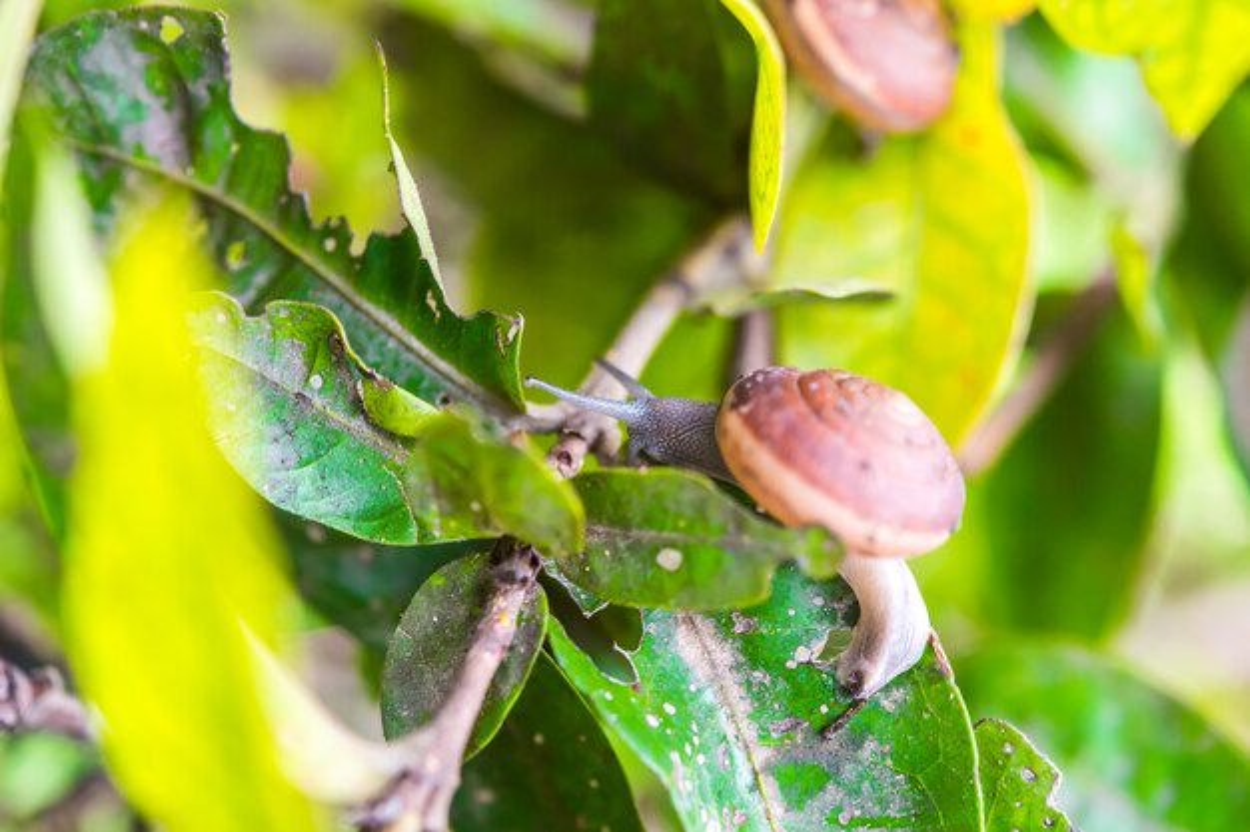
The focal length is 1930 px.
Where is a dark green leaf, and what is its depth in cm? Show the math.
Position in the image: (352, 453)
Edges: (196, 342), (576, 545)
Span in pixels = √((576 − 196)² + (545 − 342)²) = 431 px
Physical span ≈ 3.7 cm
Distance = focal length × physical span / span in pixels = 1930 × 3.7 / 431 = 16.6 cm
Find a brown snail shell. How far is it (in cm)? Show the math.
Position in the image: (841, 459)
Edges: (723, 402), (959, 515)
Span in pixels = √((959 − 723)² + (515 − 402)²) = 262 px
Physical span ≈ 2.3 cm
Distance = focal length × physical span / span in pixels = 1930 × 2.3 / 262 = 16.9 cm
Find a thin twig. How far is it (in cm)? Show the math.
Position in the image: (641, 346)
Edges: (550, 463), (739, 216)
Span in pixels = √((739 − 550)² + (463 − 216)²) = 311 px
Physical span ≈ 3.4 cm
Distance = focal length × physical span / span in pixels = 1930 × 3.4 / 311 = 21.1 cm
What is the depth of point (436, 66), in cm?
26.3
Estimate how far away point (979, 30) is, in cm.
21.7
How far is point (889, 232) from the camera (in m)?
0.23
